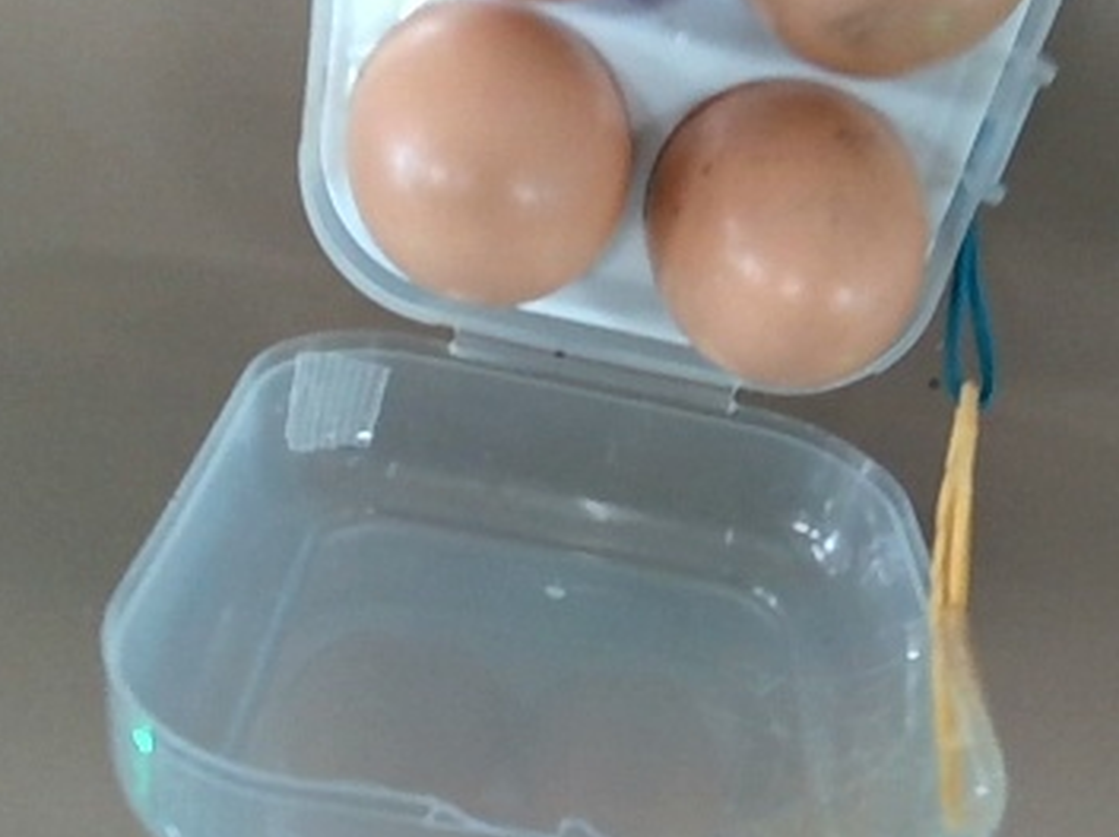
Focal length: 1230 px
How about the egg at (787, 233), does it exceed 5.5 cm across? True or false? False
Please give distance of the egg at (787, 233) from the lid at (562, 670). About 7.9 cm
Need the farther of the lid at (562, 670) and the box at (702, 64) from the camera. The lid
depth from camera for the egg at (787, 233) About 17.5 cm
